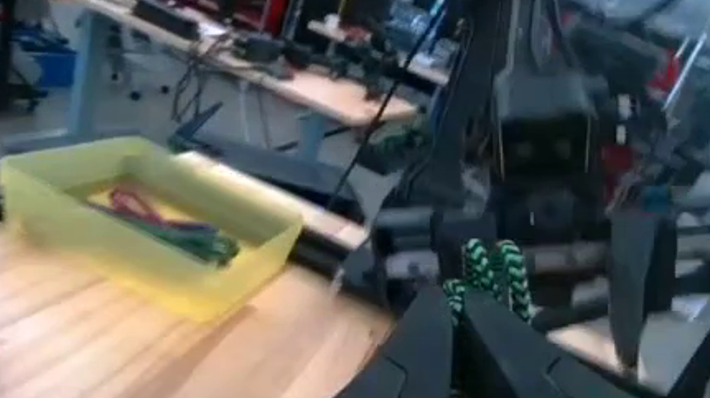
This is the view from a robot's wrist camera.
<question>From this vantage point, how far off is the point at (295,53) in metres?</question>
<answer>2.31 metres</answer>
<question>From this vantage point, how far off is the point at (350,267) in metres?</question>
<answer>0.65 metres</answer>
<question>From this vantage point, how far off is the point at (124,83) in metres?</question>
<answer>3.79 metres</answer>
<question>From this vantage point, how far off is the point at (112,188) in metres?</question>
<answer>0.68 metres</answer>
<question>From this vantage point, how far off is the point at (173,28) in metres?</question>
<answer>2.10 metres</answer>
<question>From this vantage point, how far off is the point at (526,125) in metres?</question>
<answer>0.25 metres</answer>
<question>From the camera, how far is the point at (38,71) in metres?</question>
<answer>3.04 metres</answer>
